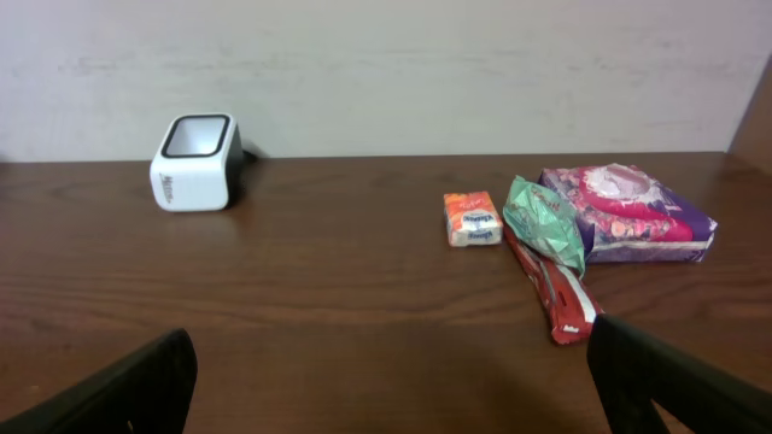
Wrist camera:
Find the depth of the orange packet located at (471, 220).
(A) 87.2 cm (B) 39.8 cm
B
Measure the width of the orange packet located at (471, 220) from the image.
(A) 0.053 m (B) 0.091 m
A
